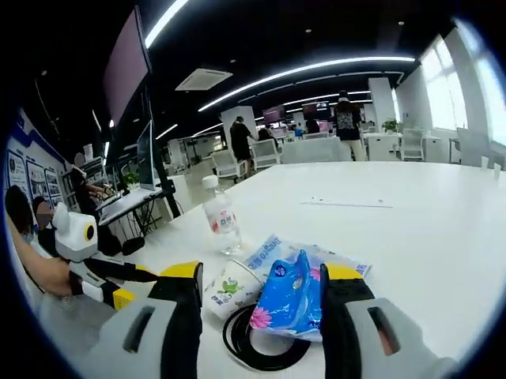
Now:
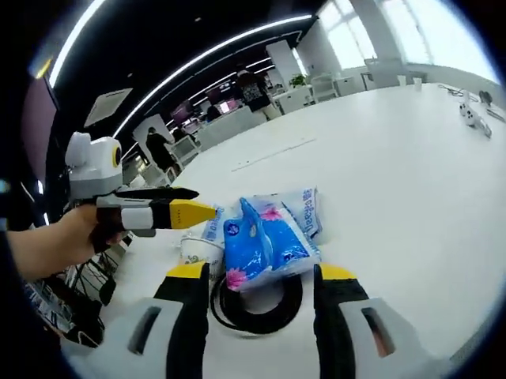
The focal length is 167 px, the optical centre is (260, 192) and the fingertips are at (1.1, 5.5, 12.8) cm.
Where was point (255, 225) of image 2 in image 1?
[302, 279]
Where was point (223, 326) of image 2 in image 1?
[227, 349]
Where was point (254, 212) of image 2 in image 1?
[307, 267]
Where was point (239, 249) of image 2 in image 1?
[277, 294]
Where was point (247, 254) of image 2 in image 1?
[281, 302]
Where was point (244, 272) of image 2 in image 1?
[270, 318]
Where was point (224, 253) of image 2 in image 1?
[262, 290]
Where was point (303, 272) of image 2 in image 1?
[315, 341]
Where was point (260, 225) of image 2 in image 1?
[307, 283]
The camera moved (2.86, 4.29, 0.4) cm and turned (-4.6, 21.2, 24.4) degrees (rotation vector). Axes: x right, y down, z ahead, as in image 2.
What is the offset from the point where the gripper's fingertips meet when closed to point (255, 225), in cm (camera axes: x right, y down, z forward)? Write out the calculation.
In image 1: (302, 279)
Lens distortion: too large to triangulate
Depth ~ 21.2 cm
Right of the camera = (x - centre x) * depth / focal length = (255 - 260) * 21.2 / 167 = -0.6 cm
Down from the camera = (y - centre y) * depth / focal length = (225 - 192) * 21.2 / 167 = 4.2 cm
From the fingertips = (right, down, depth) - fingertips = (-0.6, 4.2, 21.2) - (1.1, 5.5, 12.8) = (-1.7, -1.3, 8.4) cm
If I closed now, would that point be between the fingertips? no
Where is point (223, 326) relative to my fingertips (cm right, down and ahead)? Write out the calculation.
In image 1: (227, 349)
Lens distortion: too large to triangulate
Depth ~ 15.2 cm
Right of the camera ~ -4.6 cm
Down from the camera ~ 16.7 cm
From the fingertips = (right, down, depth) - fingertips = (-4.6, 16.7, 15.2) - (1.1, 5.5, 12.8) = (-5.7, 11.2, 2.4) cm
If I closed now, would that point be between the fingertips? no
